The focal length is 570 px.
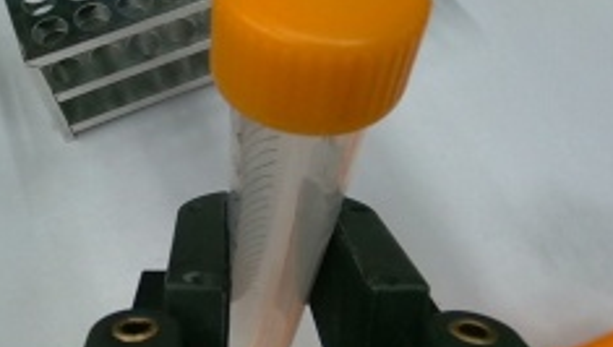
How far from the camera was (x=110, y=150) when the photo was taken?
332 mm

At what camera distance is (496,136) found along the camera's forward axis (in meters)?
0.356

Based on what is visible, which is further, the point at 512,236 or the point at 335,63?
the point at 512,236

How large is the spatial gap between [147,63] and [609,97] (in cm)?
27.7

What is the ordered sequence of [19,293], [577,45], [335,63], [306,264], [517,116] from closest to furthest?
[335,63]
[306,264]
[19,293]
[517,116]
[577,45]

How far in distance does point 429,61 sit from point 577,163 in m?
0.105

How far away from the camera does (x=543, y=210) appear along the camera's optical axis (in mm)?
332

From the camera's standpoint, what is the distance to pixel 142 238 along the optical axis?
12.00 inches

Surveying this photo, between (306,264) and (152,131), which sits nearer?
(306,264)

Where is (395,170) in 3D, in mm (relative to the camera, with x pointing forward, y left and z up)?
(339, -49, 1)

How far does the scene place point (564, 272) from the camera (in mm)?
313

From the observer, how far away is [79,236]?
302 millimetres

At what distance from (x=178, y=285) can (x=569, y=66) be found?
0.371 metres

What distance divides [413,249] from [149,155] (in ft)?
0.524

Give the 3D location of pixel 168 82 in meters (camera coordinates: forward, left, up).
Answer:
(0.343, 0.086, 0.056)

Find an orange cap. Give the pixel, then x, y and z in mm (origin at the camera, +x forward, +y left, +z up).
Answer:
(319, 19), at (47, -1, 12)

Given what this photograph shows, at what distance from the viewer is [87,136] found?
336 mm

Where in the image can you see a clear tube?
(288, 249)

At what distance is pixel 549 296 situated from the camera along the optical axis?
30.5 centimetres
